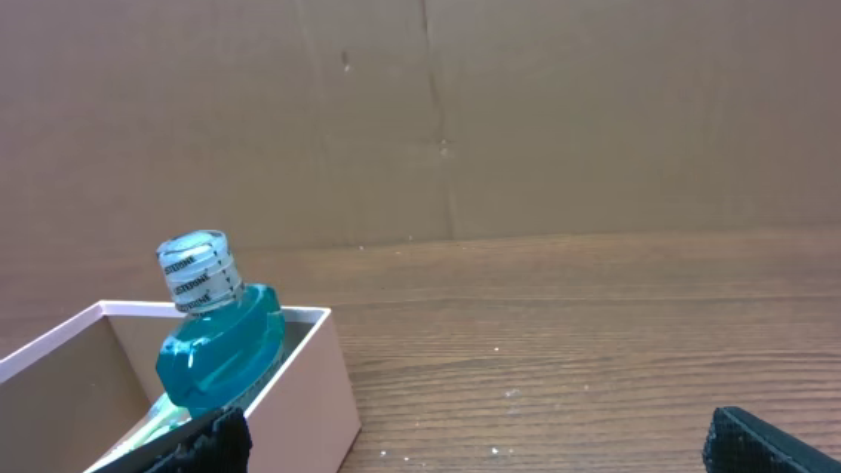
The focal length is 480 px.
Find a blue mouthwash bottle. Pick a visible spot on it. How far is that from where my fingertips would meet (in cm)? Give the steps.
Where the fingertips would meet: pixel (469, 434), depth ≈ 9.5 cm
Blue mouthwash bottle: pixel (223, 355), depth ≈ 23.9 cm
Ahead = object depth − fingertip depth = 23.9 − 9.5 = 14.4 cm
Right of the fingertips ≈ -12.3 cm
Down from the fingertips ≈ 1.4 cm
Distance = √(ahead² + right² + down²) = √(14.4² + (-12.3)² + 1.4²) = 19.0 cm
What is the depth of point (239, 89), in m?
0.581
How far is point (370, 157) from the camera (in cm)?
60.6
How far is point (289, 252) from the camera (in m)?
0.659
